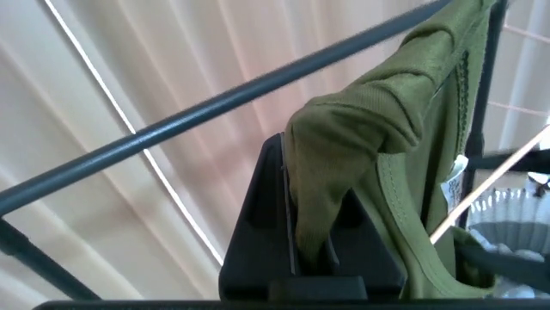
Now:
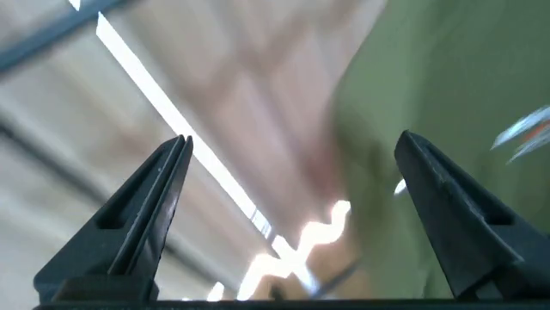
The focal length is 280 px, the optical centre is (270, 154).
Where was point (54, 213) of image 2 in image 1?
[26, 275]
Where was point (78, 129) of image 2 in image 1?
[74, 197]
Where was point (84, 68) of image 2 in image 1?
[93, 143]
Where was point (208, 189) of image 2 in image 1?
[192, 258]
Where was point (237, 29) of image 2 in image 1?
[244, 119]
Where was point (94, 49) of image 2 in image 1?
[107, 128]
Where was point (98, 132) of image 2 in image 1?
[93, 200]
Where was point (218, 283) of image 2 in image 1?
out of view
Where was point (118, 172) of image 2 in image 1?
[104, 238]
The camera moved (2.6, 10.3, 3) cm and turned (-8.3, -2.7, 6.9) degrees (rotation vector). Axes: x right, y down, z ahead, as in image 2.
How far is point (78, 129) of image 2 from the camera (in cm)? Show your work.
Match in image 1: (74, 197)
Lens distortion: small
Corrected for the turn = (74, 197) rotated by (8.3, 2.7, -6.9) degrees = (100, 177)
Shift in y = 177 - 129 = 48 px
Pixels from centre = 177 - 154 = 23 px
Depth = (focal length * move down - pixels from centre * move ahead) / shift = (280 * 10.3 - 23 * 3) / 48 = (2884 - 69) / 48 = 2815 / 48 = 58.6 cm
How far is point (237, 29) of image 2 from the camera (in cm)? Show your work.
Match in image 1: (244, 119)
Lens distortion: small
Corrected for the turn = (244, 119) rotated by (8.3, 2.7, -6.9) degrees = (250, 80)
Shift in y = 80 - 29 = 51 px
Pixels from centre = 80 - 154 = -74 px
Depth = (focal length * move down - pixels from centre * move ahead) / shift = (280 * 10.3 - (-74) * 3) / 51 = (2884 - (-222)) / 51 = 3106 / 51 = 60.9 cm
